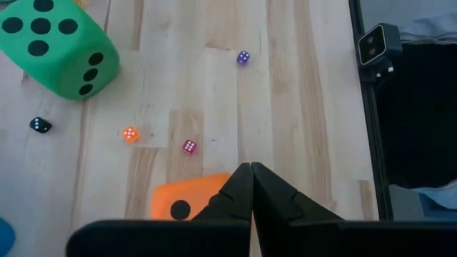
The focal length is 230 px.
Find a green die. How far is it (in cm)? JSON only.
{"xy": [54, 41], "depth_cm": 21.2}
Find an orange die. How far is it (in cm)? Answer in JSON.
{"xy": [131, 135], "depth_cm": 26.9}
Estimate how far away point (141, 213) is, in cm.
26.2
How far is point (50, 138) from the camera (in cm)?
26.6
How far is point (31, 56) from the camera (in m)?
0.206
